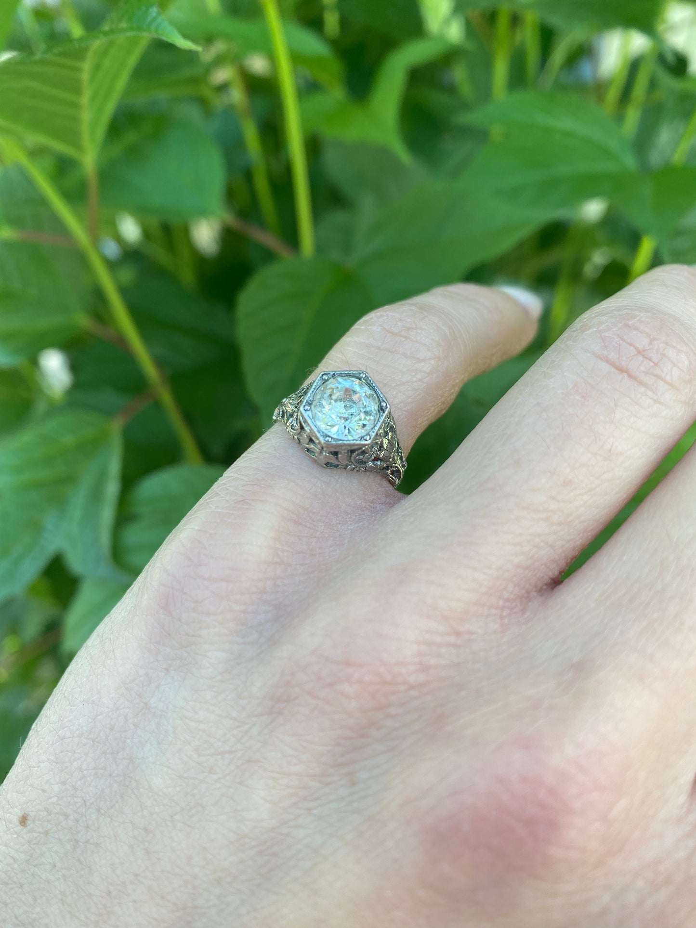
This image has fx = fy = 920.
- I'm curious how wide the hexagonal ring setting is.
- 15 millimetres
- Range to the clear faceted gemstone?
- 108 millimetres
